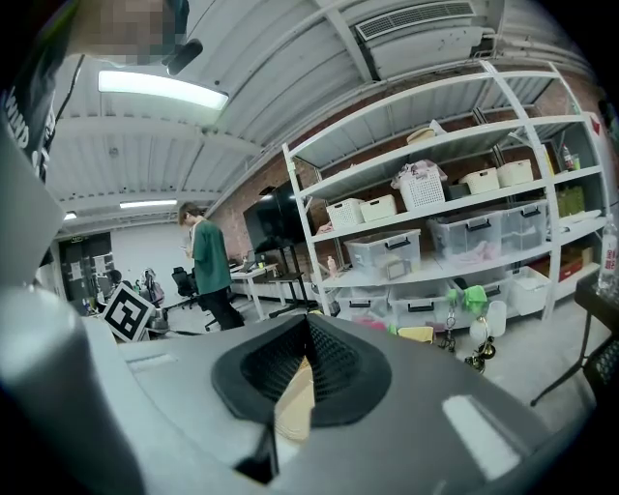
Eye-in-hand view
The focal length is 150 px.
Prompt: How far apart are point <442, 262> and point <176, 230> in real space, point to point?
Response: around 5.79 m

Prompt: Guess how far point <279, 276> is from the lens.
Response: around 1.83 m

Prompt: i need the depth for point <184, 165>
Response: around 1.94 m

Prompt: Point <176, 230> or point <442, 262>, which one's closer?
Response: point <442, 262>

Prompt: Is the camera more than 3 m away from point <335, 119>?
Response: no

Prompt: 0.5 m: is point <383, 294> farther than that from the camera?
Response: yes

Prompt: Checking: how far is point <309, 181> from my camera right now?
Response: around 1.87 m

